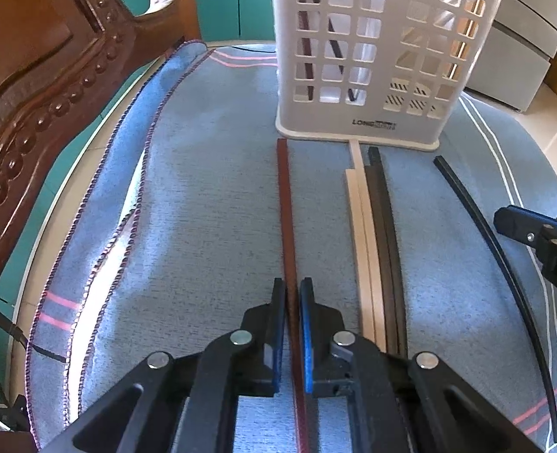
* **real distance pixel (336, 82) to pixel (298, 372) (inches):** 6.9
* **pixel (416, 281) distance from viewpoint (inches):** 5.1
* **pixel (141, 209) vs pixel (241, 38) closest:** pixel (141, 209)
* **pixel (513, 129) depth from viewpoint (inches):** 7.9
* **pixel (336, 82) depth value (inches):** 6.3
